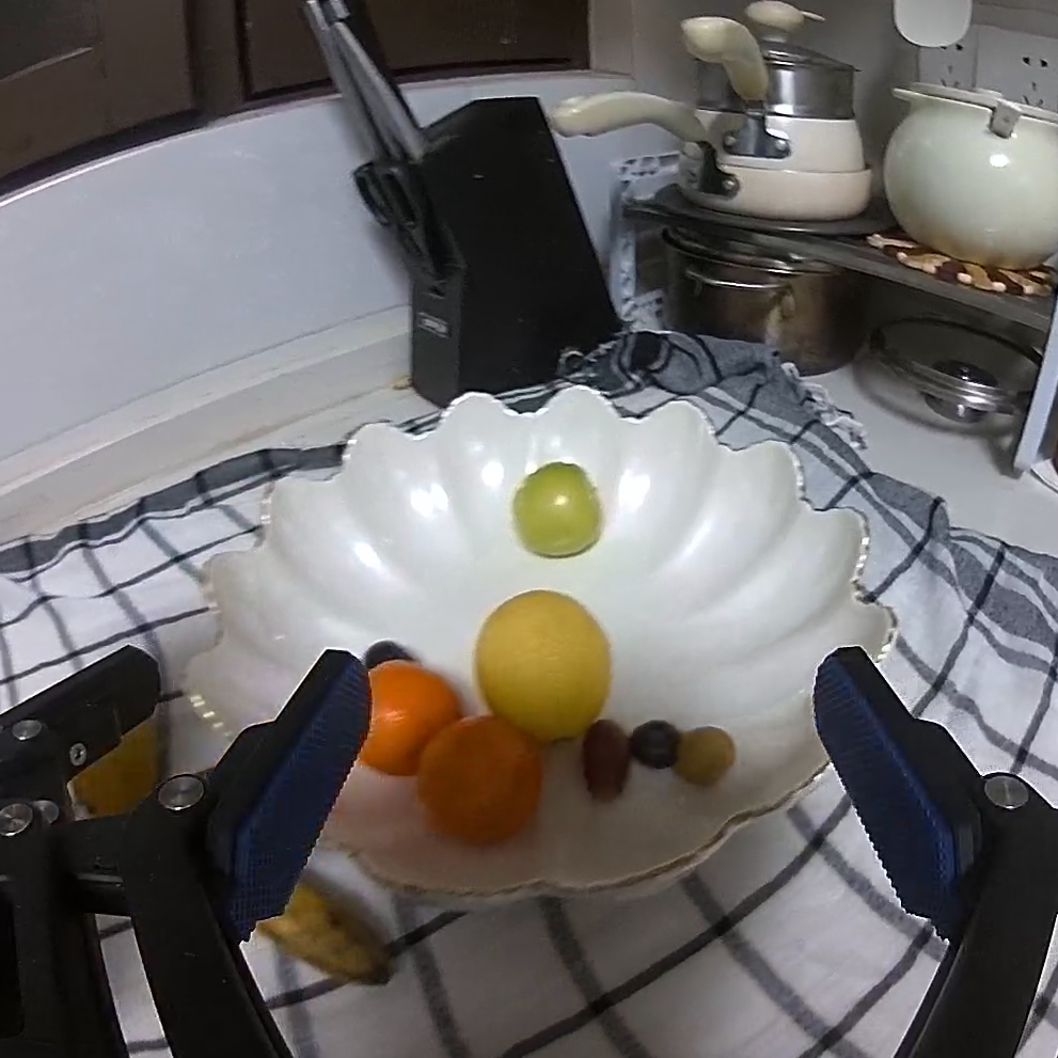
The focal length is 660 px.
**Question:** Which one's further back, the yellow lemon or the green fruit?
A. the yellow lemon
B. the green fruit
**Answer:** B

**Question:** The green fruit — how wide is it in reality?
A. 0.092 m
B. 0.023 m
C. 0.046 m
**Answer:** C

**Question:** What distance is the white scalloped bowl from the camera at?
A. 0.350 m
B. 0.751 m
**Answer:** A

